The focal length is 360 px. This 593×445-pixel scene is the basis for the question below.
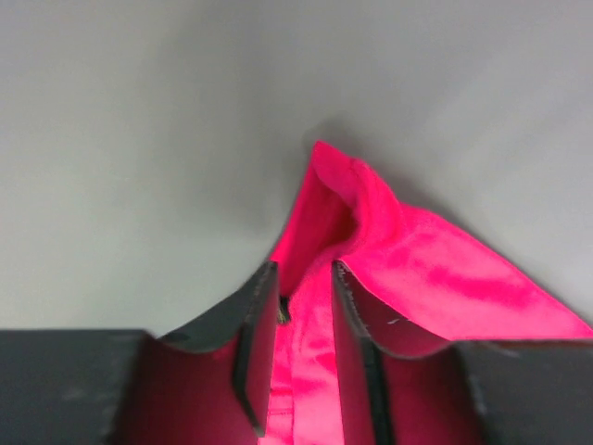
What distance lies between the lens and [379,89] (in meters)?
0.138

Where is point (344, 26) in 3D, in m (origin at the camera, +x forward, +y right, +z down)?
(0.126, 0.015, -0.069)

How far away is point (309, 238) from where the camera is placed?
0.533 ft

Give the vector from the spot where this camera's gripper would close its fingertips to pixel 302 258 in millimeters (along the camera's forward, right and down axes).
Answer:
(17, 0, -3)

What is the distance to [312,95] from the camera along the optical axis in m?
0.136

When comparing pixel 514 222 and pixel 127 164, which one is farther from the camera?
pixel 514 222

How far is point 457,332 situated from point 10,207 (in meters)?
0.219

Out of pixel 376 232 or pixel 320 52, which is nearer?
pixel 320 52

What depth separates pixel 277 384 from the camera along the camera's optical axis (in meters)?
0.201

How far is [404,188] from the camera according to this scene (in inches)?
6.30

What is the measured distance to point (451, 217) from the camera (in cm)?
17.1

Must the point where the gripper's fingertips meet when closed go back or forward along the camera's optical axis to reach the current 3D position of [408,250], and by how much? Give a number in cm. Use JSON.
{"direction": "forward", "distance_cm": 2.0}

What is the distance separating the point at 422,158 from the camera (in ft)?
0.506

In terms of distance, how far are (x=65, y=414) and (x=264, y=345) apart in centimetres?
7.2

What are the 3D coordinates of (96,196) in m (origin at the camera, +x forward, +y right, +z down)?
(0.144, -0.082, -0.011)

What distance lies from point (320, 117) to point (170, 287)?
104mm

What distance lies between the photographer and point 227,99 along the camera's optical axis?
13.3cm

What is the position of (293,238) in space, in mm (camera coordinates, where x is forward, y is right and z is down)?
(161, -4, 7)

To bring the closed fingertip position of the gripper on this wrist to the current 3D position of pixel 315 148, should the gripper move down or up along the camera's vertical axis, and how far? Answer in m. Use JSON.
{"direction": "up", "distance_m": 0.049}

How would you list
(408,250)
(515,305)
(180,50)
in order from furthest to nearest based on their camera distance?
(515,305) > (408,250) > (180,50)

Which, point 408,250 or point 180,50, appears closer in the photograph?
point 180,50

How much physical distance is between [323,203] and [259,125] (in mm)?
42

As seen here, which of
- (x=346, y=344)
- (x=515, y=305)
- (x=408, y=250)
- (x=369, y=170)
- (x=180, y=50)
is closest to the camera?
(x=346, y=344)

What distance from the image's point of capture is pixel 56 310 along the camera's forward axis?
0.168 meters

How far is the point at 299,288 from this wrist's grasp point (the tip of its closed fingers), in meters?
0.027

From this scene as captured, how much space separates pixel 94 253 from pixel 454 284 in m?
0.171

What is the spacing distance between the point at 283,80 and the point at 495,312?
16.3 cm
